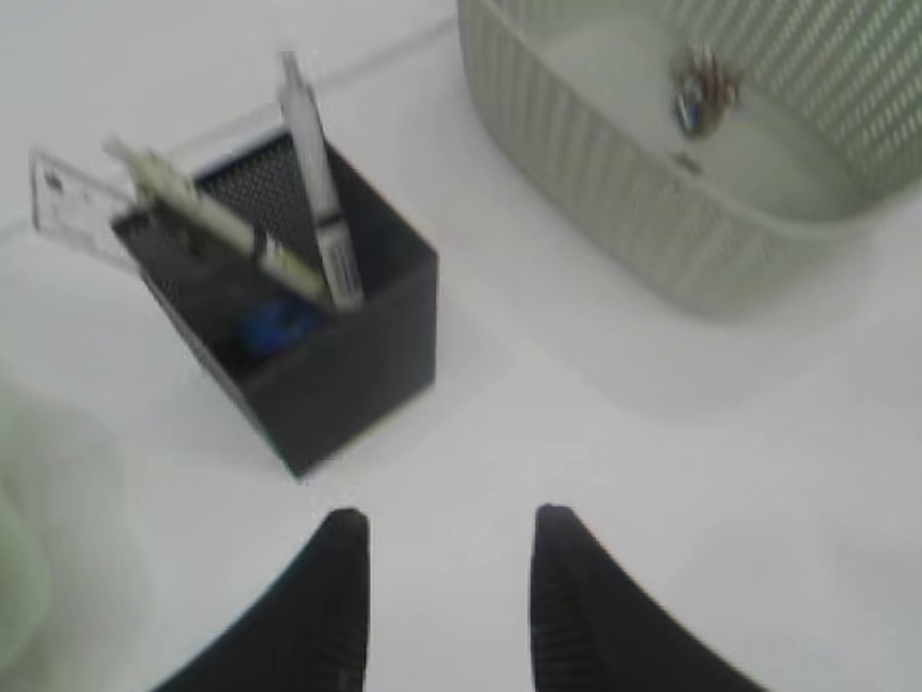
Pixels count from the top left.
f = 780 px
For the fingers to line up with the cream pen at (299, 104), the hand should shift 4 cm left.
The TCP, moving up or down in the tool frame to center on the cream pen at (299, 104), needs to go 6 cm up.
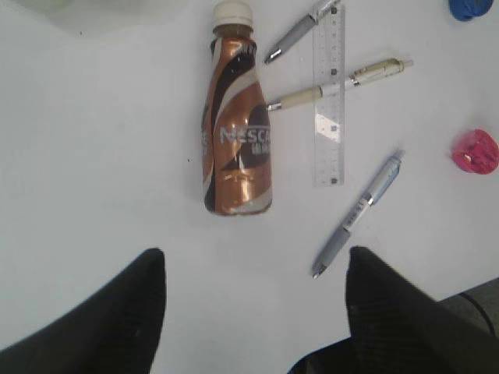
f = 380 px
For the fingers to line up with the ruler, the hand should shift 7 cm right.
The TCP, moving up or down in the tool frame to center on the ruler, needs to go 7 cm up.
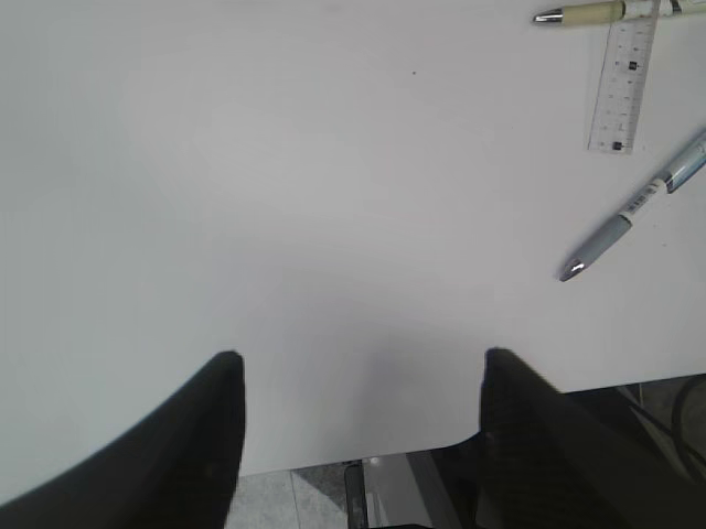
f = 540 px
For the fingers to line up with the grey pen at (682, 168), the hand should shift 21 cm right.
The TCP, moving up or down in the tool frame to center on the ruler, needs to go 7 cm up.
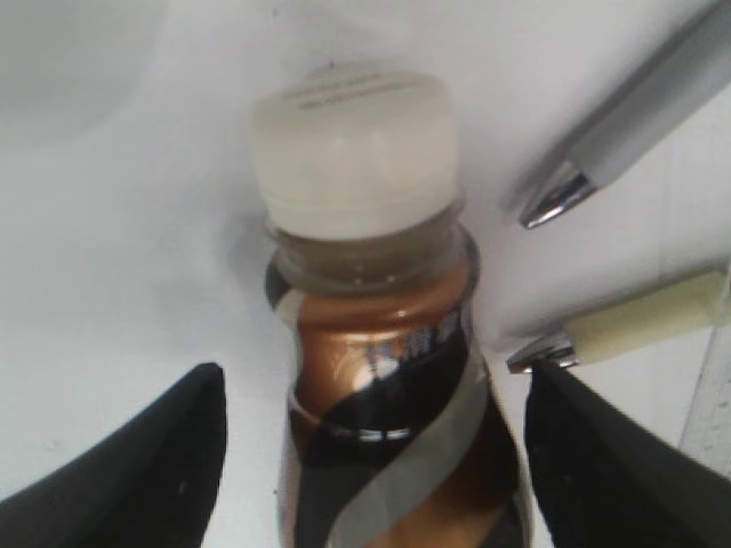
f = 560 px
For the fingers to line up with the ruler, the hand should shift 9 cm right.
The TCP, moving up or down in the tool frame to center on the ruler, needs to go 3 cm down.
